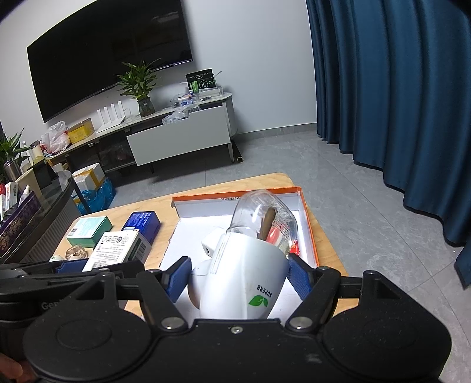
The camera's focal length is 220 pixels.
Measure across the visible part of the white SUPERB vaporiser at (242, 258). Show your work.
Actual size: about 4.1 cm
Endpoints: (216, 245), (284, 279)
Apparent size = sqrt((284 - 216)^2 + (279 - 245)^2) = 76 px
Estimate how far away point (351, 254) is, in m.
0.708
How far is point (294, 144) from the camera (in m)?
1.564
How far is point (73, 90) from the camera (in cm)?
116.7
